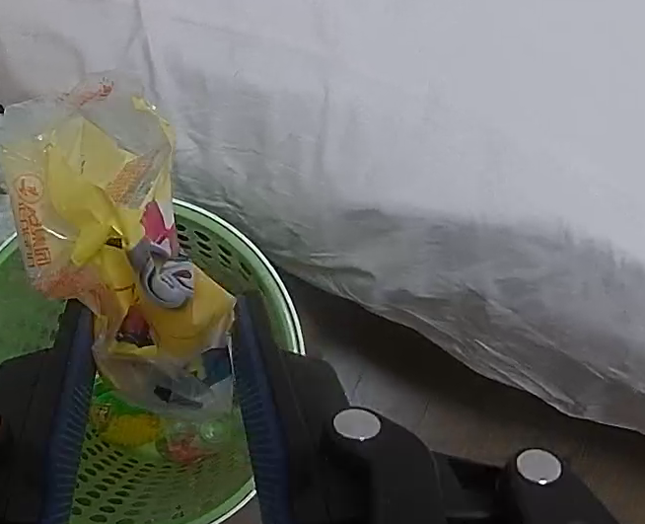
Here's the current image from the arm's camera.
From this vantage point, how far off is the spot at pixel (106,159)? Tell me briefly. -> Maybe 0.110 meters.
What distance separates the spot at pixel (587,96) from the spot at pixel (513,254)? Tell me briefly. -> That's roughly 0.166 meters.
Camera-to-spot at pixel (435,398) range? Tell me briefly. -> Roughly 0.976 meters.
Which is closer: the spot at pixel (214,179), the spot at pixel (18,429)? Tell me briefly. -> That's the spot at pixel (18,429).
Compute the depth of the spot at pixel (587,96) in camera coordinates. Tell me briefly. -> The depth is 0.519 meters.
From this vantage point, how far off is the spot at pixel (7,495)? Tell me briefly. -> I'd estimate 0.066 meters.
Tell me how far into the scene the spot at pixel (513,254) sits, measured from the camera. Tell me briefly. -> 0.503 meters.
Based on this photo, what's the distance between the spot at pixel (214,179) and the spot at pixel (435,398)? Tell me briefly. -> Approximately 0.611 meters.
